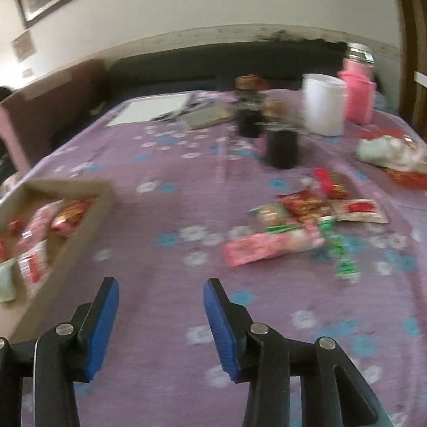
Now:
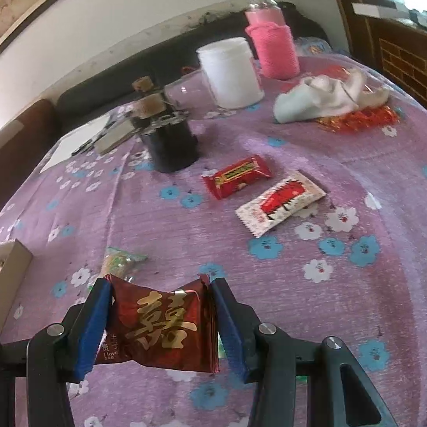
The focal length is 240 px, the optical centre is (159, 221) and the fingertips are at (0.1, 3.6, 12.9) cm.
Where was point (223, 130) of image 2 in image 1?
[319, 150]
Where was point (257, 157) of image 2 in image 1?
[347, 181]
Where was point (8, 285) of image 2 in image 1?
[92, 224]
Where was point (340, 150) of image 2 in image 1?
[397, 196]
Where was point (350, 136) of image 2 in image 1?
[403, 189]
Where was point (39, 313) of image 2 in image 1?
[140, 258]
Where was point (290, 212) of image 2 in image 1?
[369, 226]
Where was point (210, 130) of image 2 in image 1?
[309, 146]
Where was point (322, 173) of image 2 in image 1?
[388, 207]
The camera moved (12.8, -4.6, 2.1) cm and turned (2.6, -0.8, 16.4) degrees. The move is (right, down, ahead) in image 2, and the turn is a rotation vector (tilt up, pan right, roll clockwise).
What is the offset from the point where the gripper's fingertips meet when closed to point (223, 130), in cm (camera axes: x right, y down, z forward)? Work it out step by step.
Match in image 1: (319, 150)
Lens distortion: too large to triangulate
Estimated depth ~ 27.5 cm
Right of the camera ~ 7.9 cm
Down from the camera ~ -11.2 cm
From the fingertips = (right, down, depth) - fingertips = (7.9, -11.2, 27.5) - (0.1, 3.6, 12.9) = (7.8, -14.8, 14.6) cm
Between the fingers? no
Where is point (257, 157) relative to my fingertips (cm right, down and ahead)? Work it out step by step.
Match in image 1: (347, 181)
Lens distortion: too large to triangulate
Estimated depth ~ 22.3 cm
Right of the camera ~ 10.0 cm
Down from the camera ~ -6.4 cm
From the fingertips = (right, down, depth) - fingertips = (10.0, -6.4, 22.3) - (0.1, 3.6, 12.9) = (9.9, -10.0, 9.4) cm
Between the fingers? no
